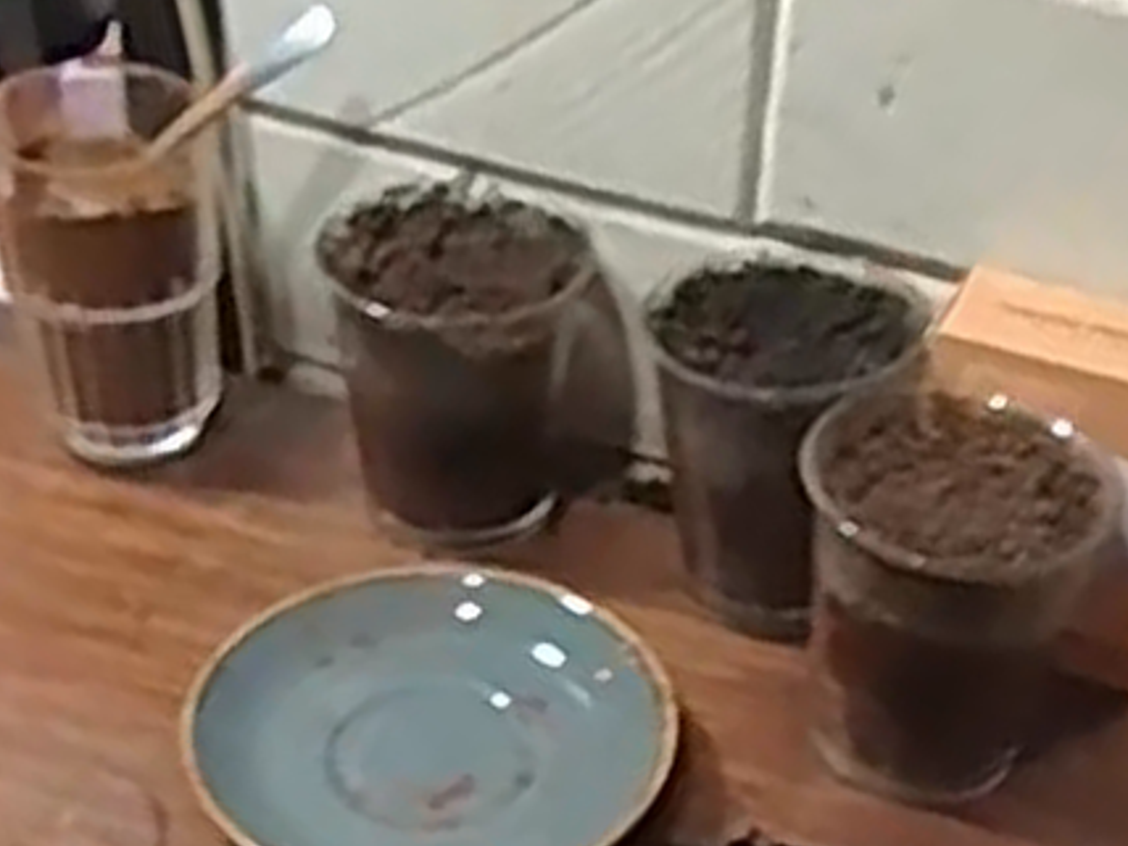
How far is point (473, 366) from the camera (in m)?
0.658
